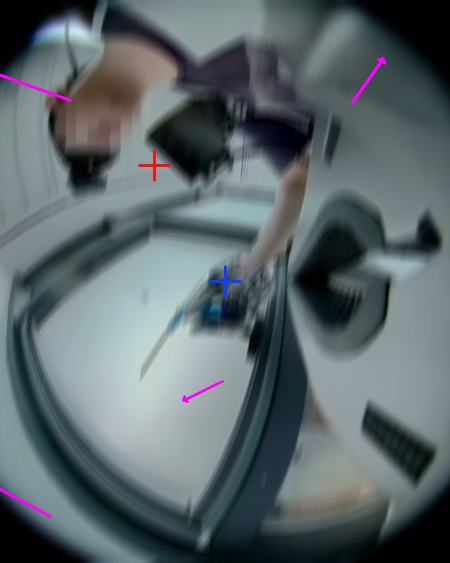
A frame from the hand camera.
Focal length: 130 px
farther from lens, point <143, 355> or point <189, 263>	point <189, 263>
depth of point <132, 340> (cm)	30.7
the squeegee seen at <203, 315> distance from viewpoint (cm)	25.5
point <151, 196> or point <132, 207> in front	point <132, 207>
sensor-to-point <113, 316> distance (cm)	35.5
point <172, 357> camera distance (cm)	28.4
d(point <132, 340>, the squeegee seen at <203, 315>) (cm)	23.8
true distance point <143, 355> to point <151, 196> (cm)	184.6
